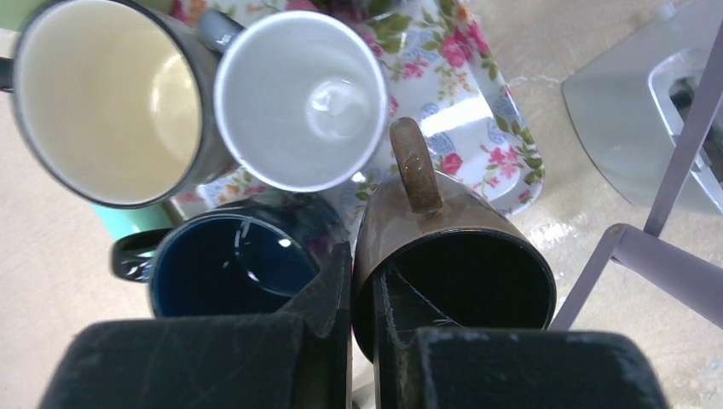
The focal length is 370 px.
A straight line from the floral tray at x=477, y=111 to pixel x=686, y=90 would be 9.7 cm long.
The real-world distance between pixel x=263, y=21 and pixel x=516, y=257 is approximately 12.7 cm.
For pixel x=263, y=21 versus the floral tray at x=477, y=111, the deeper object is the floral tray at x=477, y=111.
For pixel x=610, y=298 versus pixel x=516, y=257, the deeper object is pixel x=610, y=298.
